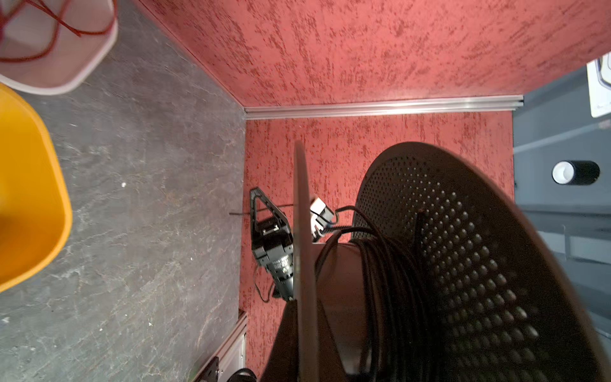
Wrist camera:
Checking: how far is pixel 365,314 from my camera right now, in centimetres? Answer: 10.1 cm
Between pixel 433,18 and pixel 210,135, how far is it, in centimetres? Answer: 54.8 cm
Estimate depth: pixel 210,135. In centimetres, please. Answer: 58.2 cm
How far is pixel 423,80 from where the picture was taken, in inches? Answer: 24.1 in
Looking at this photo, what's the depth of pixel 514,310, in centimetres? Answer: 6.4 cm
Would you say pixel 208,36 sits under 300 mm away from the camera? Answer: no
